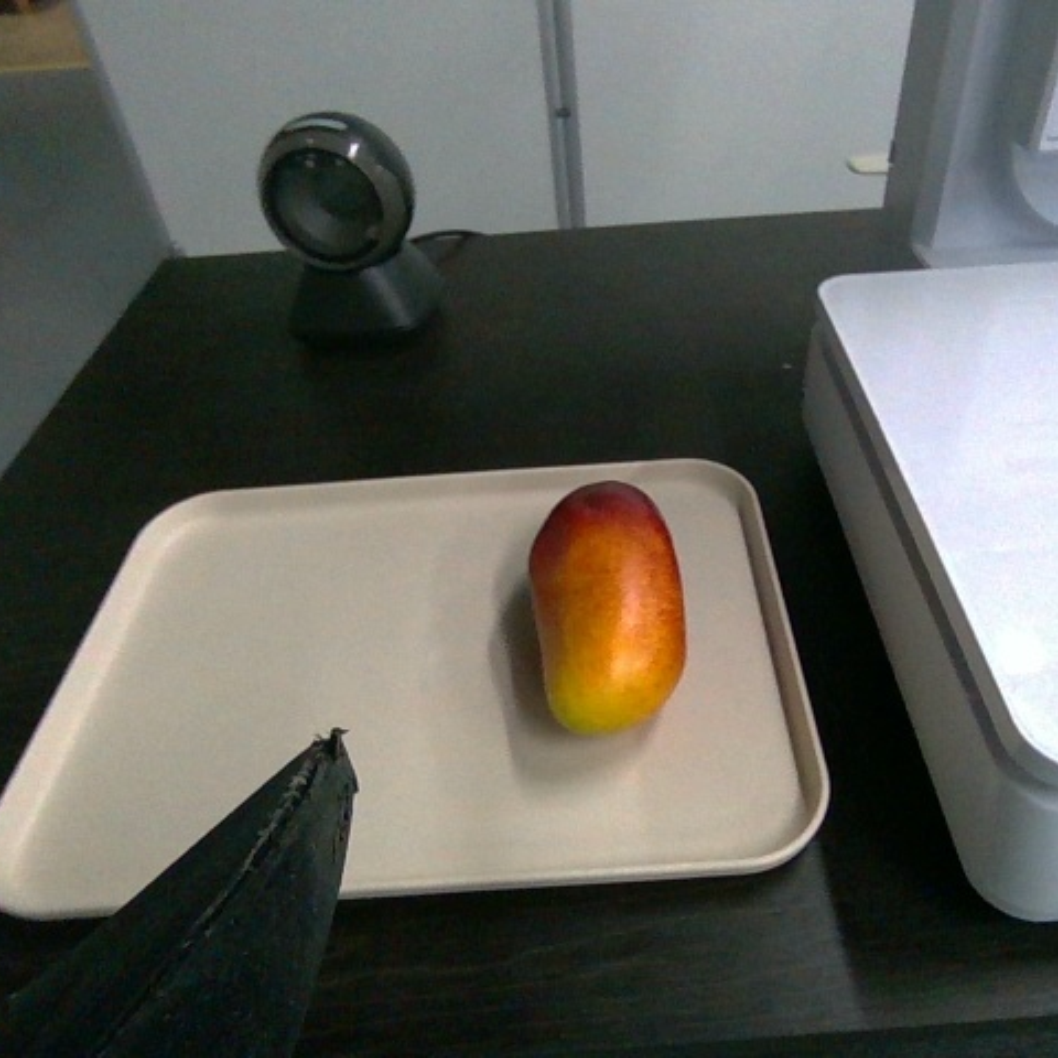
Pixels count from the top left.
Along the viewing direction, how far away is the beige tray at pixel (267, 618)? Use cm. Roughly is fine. 40
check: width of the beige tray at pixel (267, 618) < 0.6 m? Yes
